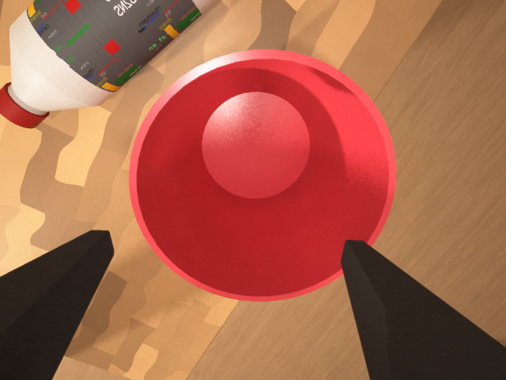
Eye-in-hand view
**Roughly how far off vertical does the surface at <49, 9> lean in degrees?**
65

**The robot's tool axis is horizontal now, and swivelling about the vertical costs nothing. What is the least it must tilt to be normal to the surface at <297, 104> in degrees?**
14

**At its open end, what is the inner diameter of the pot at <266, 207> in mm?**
130

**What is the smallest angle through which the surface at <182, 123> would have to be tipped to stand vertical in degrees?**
10

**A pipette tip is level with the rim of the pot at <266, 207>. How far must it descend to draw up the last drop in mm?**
108

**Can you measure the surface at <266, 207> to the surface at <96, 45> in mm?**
167

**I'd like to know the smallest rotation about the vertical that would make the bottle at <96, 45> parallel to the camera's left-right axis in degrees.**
37

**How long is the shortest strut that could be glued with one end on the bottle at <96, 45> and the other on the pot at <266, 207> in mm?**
42

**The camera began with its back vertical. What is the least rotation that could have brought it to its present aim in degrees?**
69

